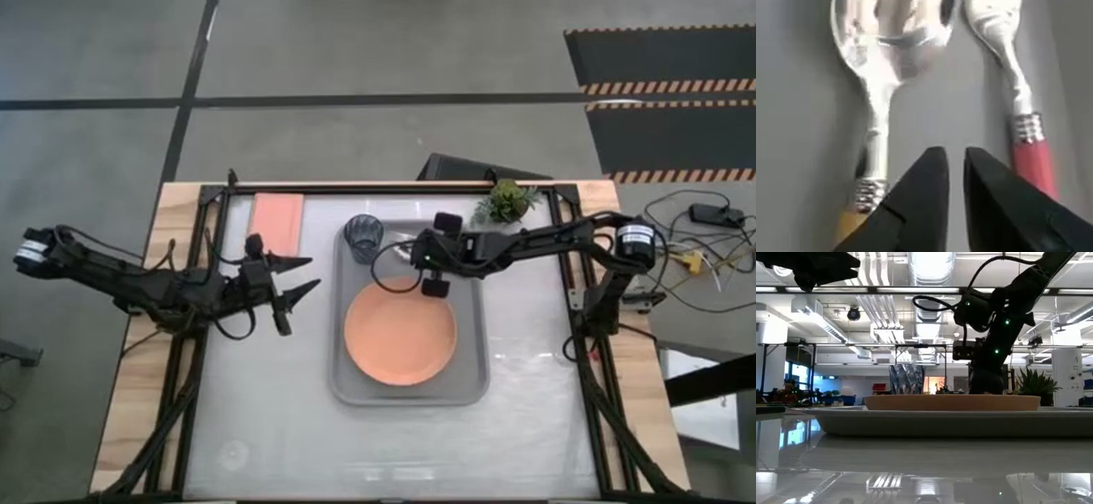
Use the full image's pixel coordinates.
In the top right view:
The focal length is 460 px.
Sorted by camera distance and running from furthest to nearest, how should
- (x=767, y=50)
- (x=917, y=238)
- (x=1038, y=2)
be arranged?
(x=1038, y=2)
(x=767, y=50)
(x=917, y=238)

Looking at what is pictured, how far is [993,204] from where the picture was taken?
0.08 metres

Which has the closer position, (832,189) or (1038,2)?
(832,189)

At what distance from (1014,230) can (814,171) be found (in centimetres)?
8.5

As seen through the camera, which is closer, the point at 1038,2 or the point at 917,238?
the point at 917,238

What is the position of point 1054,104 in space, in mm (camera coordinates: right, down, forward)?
(51, -9, 182)

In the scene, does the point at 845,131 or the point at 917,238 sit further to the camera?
the point at 845,131

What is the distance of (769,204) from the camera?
13.3cm

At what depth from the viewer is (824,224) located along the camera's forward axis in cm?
14.2

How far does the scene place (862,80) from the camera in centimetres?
14.3

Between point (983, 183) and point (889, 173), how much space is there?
6.6 centimetres

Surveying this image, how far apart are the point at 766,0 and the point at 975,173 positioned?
8.1 centimetres

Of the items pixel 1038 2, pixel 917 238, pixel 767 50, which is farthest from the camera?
pixel 1038 2

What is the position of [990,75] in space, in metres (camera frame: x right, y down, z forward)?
(0.024, -0.018, 0.165)

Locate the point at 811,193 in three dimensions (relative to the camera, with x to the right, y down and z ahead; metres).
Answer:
(-0.034, 0.020, 0.140)

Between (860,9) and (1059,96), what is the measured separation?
0.09 m

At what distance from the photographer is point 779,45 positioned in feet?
0.43

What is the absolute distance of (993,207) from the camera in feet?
0.26

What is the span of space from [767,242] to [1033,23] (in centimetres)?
12.0

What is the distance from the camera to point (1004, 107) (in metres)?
0.17

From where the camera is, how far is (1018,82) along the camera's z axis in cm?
16.4

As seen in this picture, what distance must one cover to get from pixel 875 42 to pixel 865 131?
1.14 inches

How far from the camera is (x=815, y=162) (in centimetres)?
14.0
